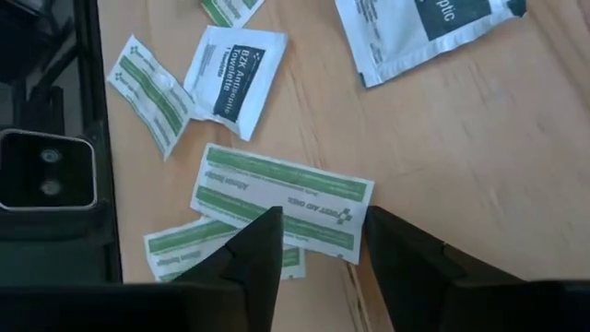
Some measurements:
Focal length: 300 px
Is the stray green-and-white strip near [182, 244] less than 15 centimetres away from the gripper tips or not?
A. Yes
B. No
A
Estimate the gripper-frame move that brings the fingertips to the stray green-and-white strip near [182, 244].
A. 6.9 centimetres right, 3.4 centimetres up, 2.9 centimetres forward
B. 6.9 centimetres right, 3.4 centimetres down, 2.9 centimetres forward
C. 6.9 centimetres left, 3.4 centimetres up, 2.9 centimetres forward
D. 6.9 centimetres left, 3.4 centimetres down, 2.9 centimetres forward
D
